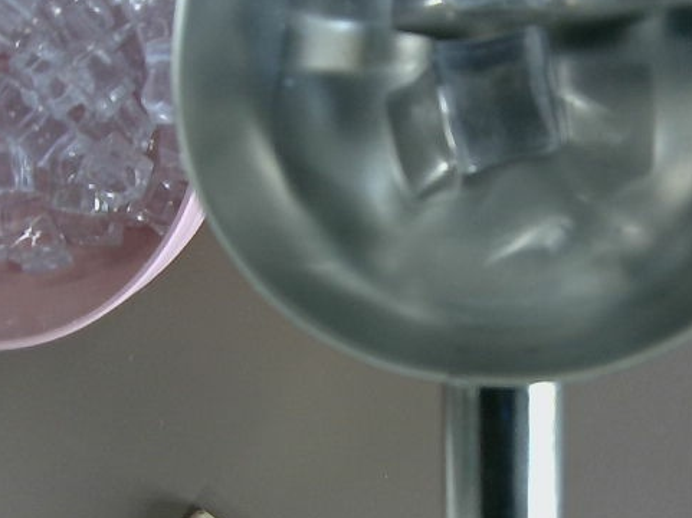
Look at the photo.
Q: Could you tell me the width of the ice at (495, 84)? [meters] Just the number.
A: 0.018
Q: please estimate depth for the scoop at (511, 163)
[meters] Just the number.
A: 0.113
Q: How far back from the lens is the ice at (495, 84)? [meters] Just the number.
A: 0.110
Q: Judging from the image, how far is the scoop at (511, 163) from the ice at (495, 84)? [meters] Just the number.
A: 0.013
